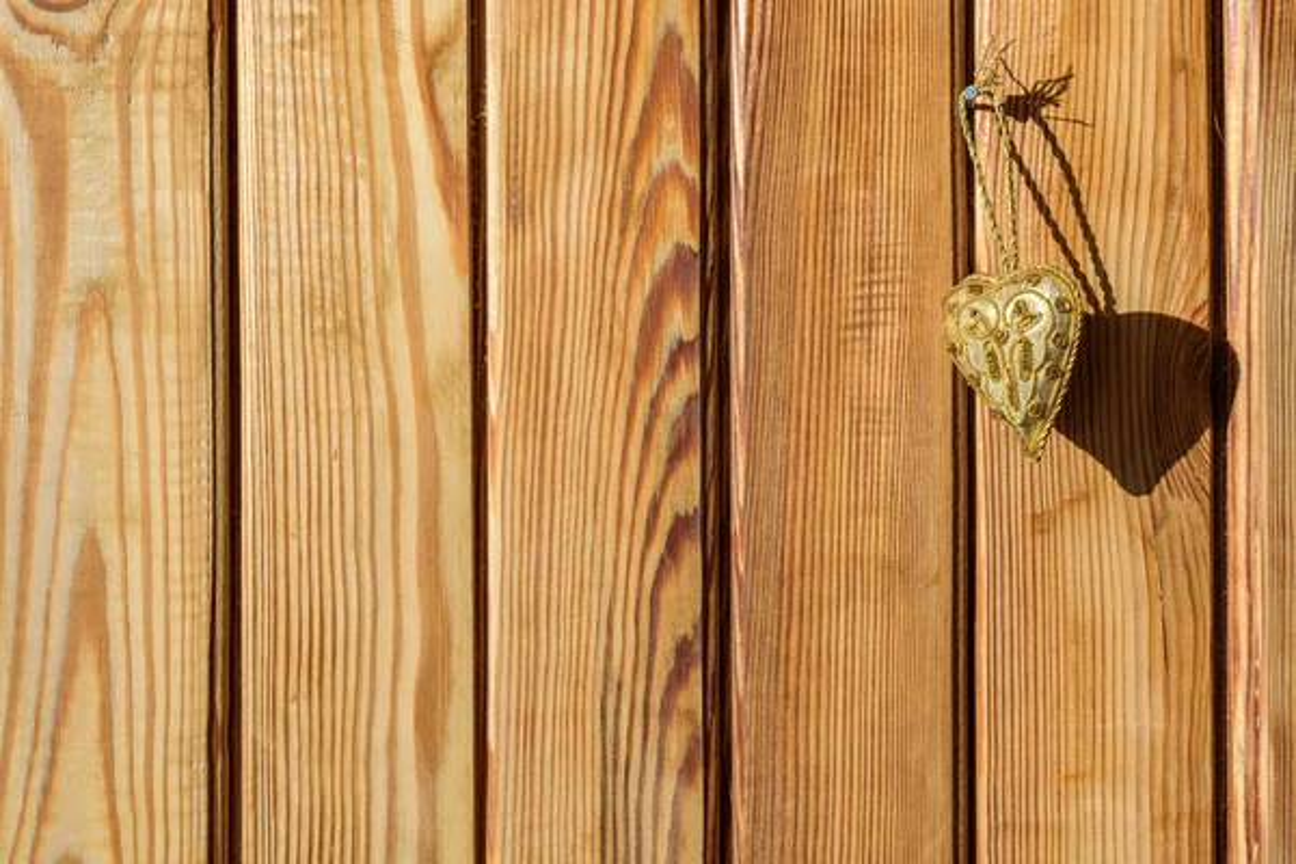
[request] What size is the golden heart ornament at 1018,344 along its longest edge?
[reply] 74mm
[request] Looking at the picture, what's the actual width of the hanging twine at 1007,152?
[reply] 18mm
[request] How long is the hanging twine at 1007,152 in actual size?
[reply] 91mm
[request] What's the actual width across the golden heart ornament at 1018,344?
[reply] 51mm
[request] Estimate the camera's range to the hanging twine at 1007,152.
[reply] 770mm
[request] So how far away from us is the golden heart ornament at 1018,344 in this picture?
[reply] 729mm
